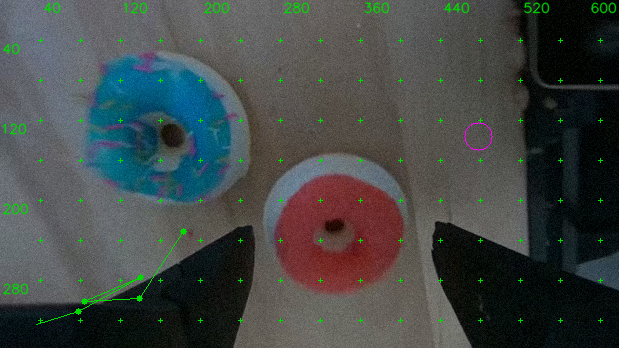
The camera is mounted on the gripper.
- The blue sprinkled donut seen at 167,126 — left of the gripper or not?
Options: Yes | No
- Yes
